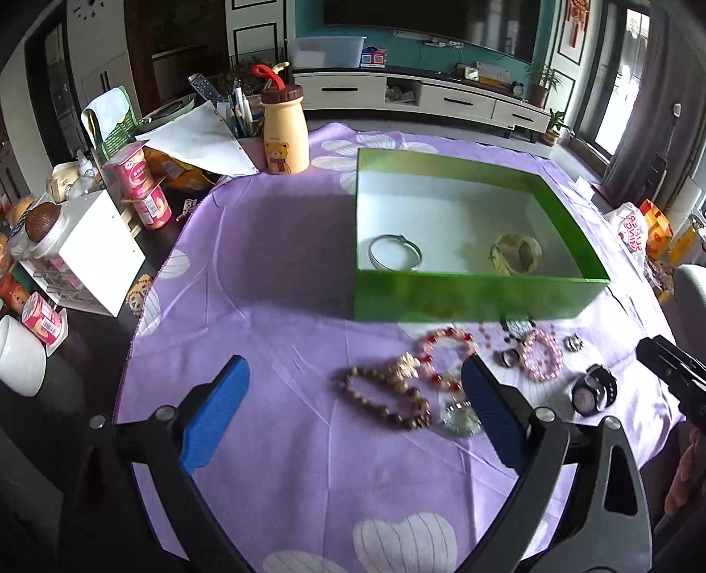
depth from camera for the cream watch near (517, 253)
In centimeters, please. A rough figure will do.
Approx. 30 centimeters.
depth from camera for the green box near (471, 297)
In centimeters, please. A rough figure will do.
Approx. 21 centimeters.
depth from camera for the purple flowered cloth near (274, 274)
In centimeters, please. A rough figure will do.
Approx. 28 centimeters.
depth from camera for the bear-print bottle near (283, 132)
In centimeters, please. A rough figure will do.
Approx. 34 centimeters.
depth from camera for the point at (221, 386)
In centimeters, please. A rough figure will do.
Approx. 8 centimeters.
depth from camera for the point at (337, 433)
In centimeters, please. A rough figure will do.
Approx. 19 centimeters.
